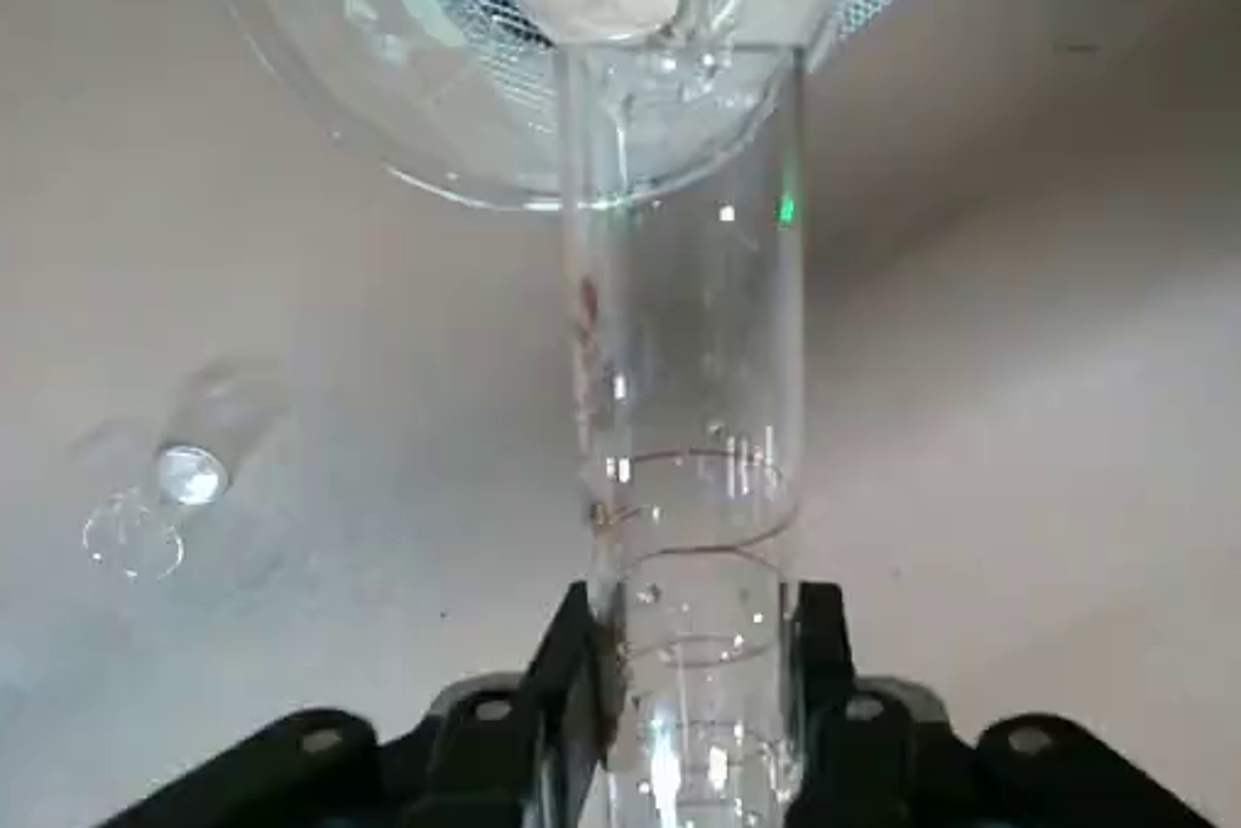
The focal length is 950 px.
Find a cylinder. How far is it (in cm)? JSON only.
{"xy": [681, 135], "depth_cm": 11.7}
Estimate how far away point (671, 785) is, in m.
0.139
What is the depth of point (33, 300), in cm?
39.7
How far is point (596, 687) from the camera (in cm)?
13.4
